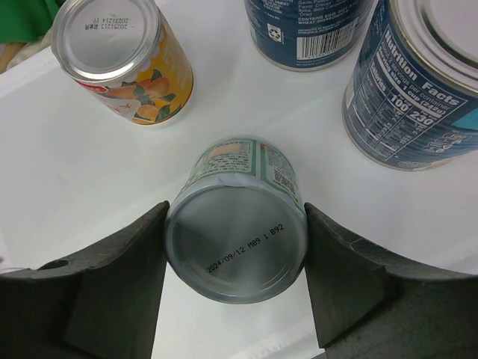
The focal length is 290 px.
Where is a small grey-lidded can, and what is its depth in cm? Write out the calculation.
Location: (236, 235)
Edge pixels: (166, 220), (305, 220)
Span in the image = 305 - 166 = 139 px
Real span ≈ 5.5 cm
Distance = focal length · real span / span in the image = 290 · 5.5 / 139 = 11.5 cm
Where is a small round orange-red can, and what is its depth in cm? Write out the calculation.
Location: (118, 48)
Edge pixels: (78, 82), (171, 28)
Span in the image = √((171 - 78)² + (82 - 28)²) = 108 px
Real span ≈ 6.1 cm
Distance = focal length · real span / span in the image = 290 · 6.1 / 108 = 16.4 cm
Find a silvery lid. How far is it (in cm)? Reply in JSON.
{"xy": [103, 39], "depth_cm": 16.2}
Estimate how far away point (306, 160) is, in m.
0.202
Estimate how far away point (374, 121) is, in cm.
14.9
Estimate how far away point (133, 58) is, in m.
0.157
